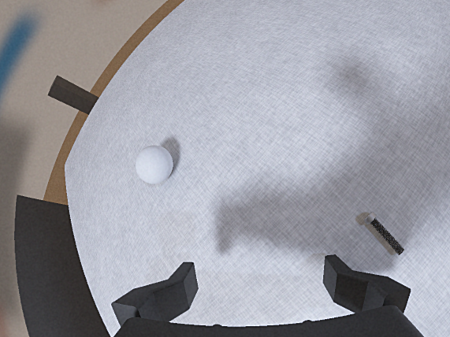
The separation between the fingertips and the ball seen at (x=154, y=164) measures 13.6 cm.
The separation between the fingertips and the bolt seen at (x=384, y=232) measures 8.8 cm.
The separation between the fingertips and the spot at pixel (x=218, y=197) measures 8.1 cm.
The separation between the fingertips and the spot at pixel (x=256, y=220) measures 4.7 cm.
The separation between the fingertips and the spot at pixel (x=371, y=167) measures 11.0 cm.
